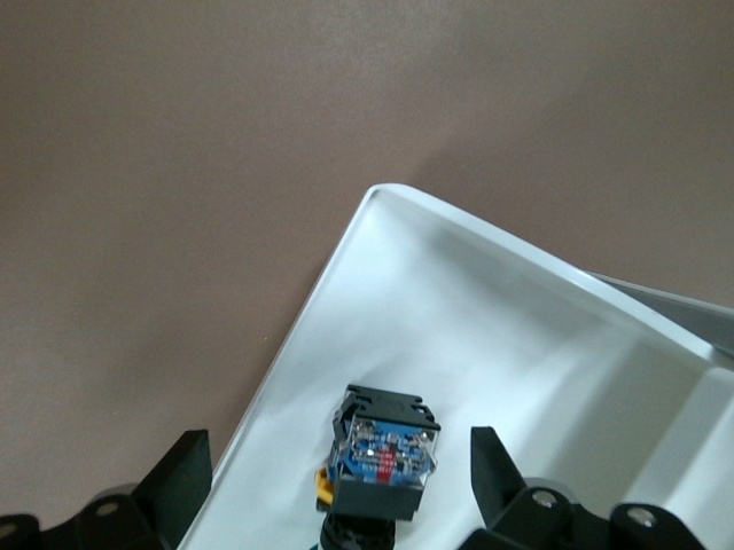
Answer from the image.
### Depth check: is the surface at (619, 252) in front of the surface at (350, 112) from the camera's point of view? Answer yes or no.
no

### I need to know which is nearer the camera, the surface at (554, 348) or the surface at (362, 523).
the surface at (362, 523)

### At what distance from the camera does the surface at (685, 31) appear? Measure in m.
0.256 m

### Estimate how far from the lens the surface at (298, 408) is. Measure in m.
0.232 m

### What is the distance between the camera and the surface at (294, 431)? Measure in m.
0.232 m

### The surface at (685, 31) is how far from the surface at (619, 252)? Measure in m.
0.132 m

